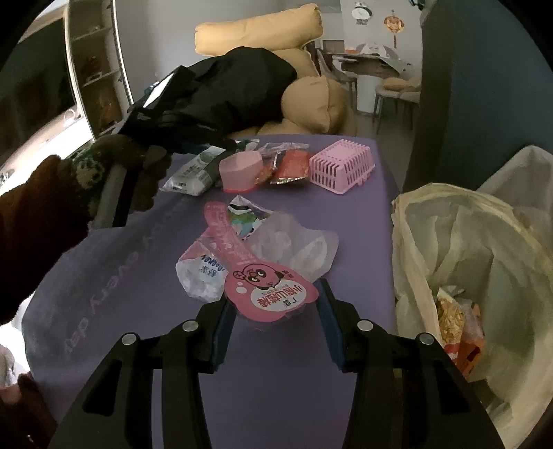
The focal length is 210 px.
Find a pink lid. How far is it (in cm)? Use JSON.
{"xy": [242, 169], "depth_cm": 25.1}
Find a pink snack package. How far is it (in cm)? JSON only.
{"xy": [266, 290], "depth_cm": 10.6}
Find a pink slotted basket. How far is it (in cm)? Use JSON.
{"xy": [342, 165], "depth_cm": 22.1}
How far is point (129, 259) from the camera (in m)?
0.212
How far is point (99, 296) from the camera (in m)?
0.174
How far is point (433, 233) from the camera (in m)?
0.189
